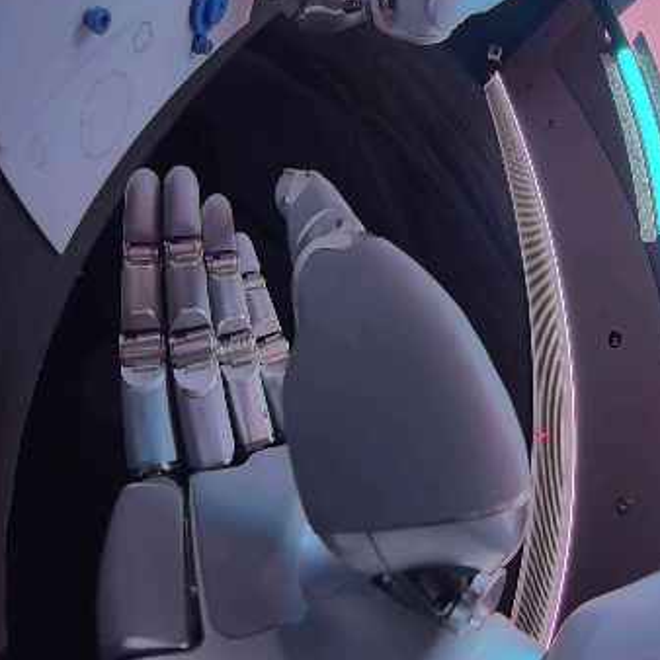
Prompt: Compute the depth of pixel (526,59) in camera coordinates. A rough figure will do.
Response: around 181 cm

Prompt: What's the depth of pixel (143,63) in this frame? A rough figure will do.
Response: around 15 cm

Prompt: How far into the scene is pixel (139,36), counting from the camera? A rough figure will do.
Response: around 12 cm

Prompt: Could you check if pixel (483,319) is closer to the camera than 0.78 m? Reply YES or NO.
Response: NO

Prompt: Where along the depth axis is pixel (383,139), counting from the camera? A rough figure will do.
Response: around 91 cm

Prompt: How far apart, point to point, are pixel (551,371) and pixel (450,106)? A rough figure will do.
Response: around 165 cm

